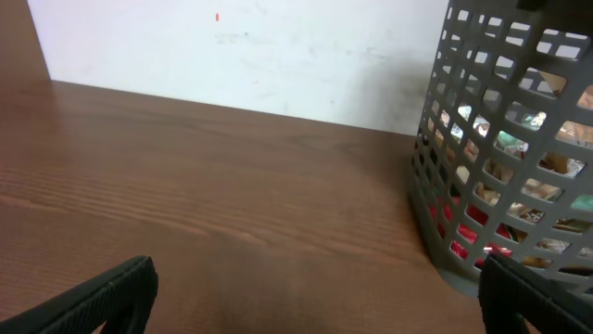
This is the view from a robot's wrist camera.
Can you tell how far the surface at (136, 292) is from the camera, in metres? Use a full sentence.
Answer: The camera sees the surface at (136, 292) at a depth of 0.080m.
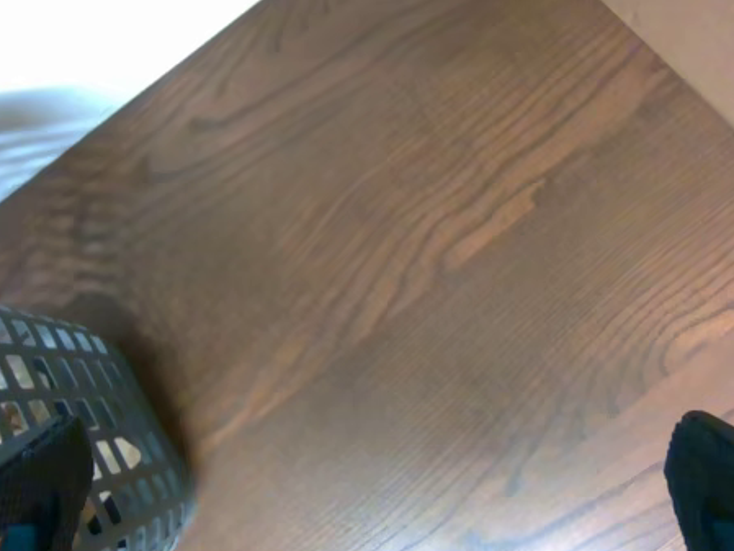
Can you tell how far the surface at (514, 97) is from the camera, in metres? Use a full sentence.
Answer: The camera sees the surface at (514, 97) at a depth of 0.494m.
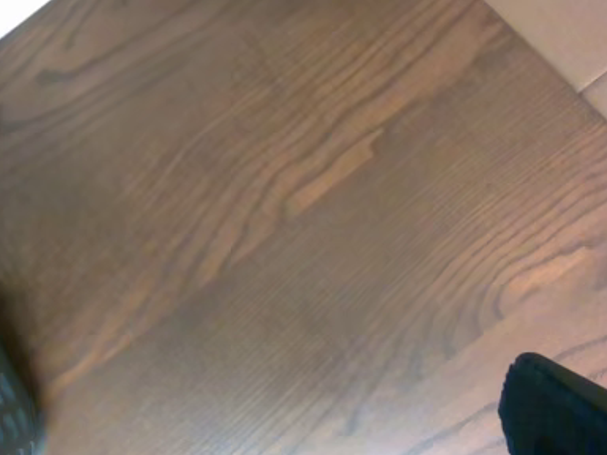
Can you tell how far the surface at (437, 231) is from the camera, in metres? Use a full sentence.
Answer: The camera sees the surface at (437, 231) at a depth of 0.486m.
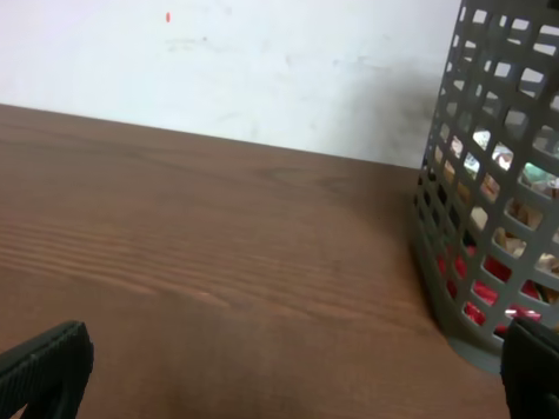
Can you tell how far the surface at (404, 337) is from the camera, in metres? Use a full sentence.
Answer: The camera sees the surface at (404, 337) at a depth of 0.318m.
